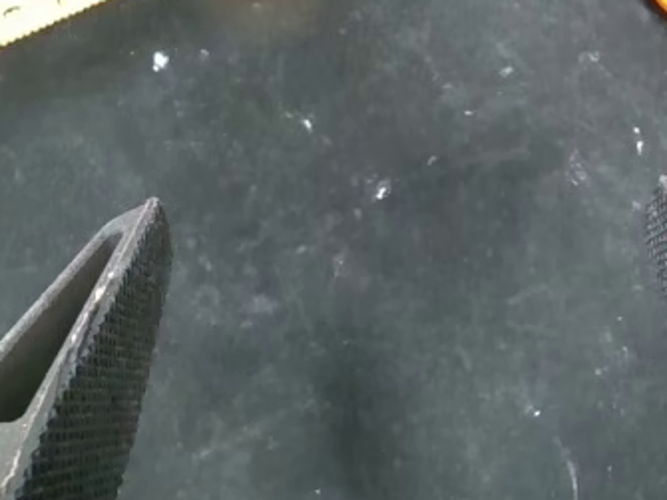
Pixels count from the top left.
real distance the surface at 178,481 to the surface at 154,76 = 13 cm
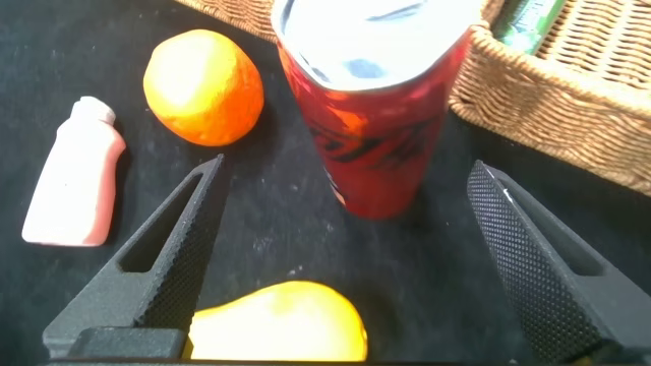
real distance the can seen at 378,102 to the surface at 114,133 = 24 cm
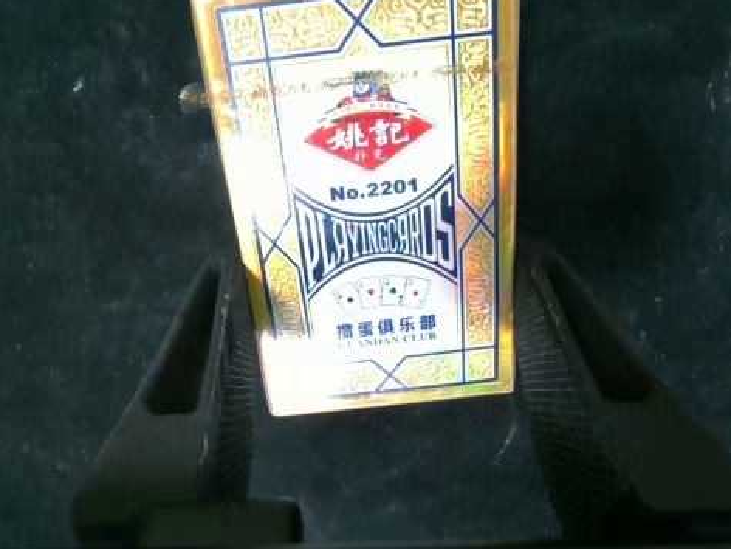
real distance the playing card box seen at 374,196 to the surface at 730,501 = 8 cm
